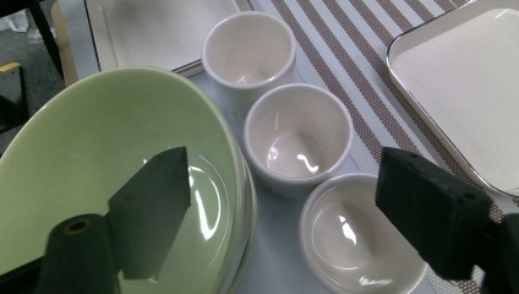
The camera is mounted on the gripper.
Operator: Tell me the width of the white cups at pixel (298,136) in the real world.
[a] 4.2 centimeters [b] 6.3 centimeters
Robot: b
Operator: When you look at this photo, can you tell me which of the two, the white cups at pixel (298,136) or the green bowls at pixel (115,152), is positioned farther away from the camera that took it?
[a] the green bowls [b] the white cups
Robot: b
